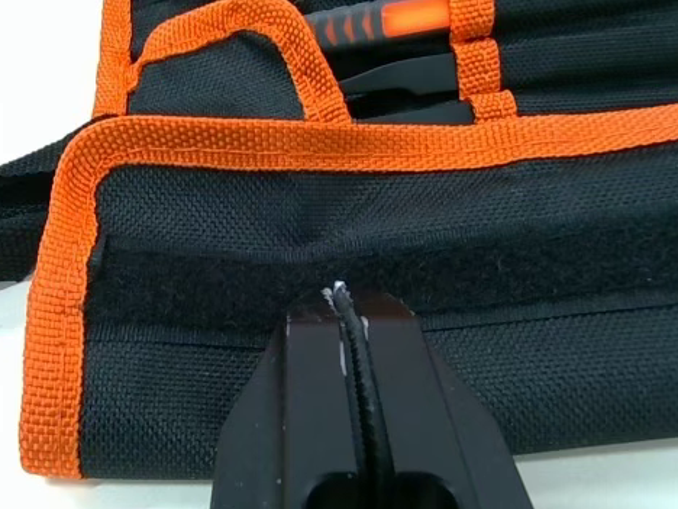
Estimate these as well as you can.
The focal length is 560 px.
The orange-and-black handle — how long is it, in inches? Number only. Answer: 1.2
the orange-and-black handle vs the tool roll, which is further away Answer: orange-and-black handle
